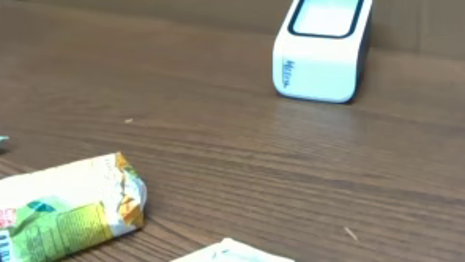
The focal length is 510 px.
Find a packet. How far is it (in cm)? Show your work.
Location: (65, 207)
Opposite edges: (23, 174), (57, 259)
Size in pixels = √((57 - 23)² + (259 - 174)²) = 92 px
True size ≈ 6.7 cm
Depth = focal length × true size / size in pixels = 510 × 6.7 / 92 = 37.1 cm
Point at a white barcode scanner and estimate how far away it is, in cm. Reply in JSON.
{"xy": [320, 48], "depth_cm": 52.0}
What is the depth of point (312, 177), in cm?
42.4
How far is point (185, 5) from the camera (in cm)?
81.6
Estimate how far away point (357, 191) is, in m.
0.40
